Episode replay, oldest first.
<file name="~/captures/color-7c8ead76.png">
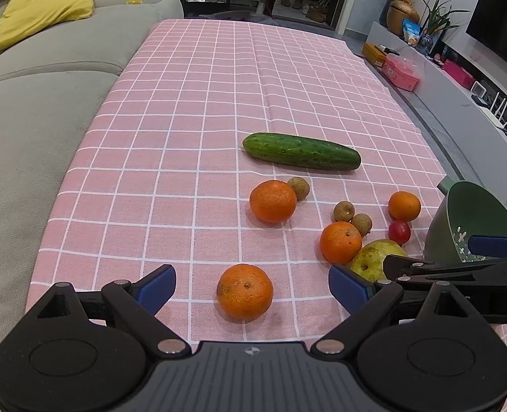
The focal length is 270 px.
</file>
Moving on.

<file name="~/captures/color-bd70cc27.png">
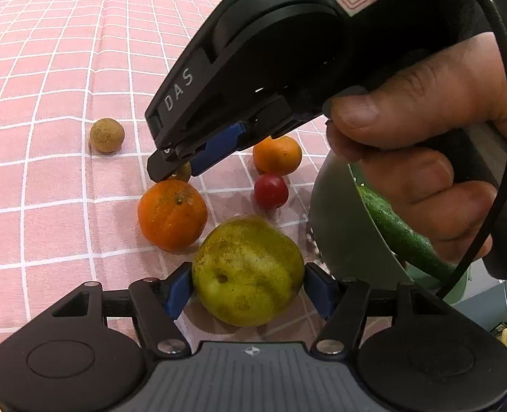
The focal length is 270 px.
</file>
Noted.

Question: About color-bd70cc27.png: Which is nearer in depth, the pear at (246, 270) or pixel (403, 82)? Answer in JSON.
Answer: {"estimate": "pixel (403, 82)"}

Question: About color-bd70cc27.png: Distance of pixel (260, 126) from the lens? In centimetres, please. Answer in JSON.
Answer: {"estimate_cm": 17.4}

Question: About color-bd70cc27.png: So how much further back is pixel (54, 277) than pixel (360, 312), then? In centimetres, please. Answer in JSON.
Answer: {"estimate_cm": 5.0}

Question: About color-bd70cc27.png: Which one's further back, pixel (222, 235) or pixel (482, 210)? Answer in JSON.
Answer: {"estimate": "pixel (222, 235)"}

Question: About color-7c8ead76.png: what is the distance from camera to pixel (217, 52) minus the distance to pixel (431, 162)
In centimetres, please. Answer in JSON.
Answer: {"estimate_cm": 11.9}

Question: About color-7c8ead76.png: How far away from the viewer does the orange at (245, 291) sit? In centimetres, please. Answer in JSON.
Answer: {"estimate_cm": 20.2}

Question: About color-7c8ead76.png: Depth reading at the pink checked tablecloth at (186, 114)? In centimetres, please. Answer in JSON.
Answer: {"estimate_cm": 38.1}

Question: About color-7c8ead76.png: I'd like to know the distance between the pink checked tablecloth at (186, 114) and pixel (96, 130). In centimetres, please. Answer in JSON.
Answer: {"estimate_cm": 13.7}

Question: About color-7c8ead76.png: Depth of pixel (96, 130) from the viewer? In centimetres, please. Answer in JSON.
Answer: {"estimate_cm": 33.7}

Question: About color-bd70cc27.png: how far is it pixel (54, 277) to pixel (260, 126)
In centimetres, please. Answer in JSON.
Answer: {"estimate_cm": 16.4}

